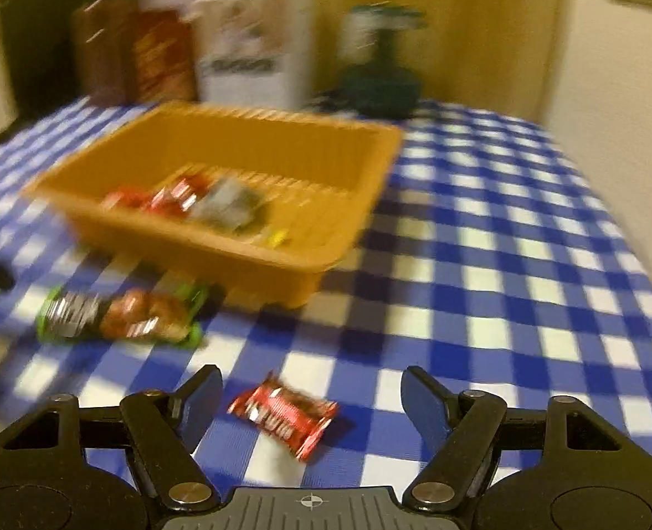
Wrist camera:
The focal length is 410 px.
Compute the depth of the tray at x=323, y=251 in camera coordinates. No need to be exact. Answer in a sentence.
Seen from the camera, the tray at x=323, y=251 lies at a depth of 21 centimetres.
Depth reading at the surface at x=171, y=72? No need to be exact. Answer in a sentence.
The surface at x=171, y=72 lies at roughly 57 centimetres from the camera.
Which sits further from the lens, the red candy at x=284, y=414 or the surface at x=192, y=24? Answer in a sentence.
Given the surface at x=192, y=24 and the red candy at x=284, y=414, the farther one from the lens is the surface at x=192, y=24.
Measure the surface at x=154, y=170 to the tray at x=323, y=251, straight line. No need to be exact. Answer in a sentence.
A string stretched from the surface at x=154, y=170 to the tray at x=323, y=251 would measure 28 centimetres.
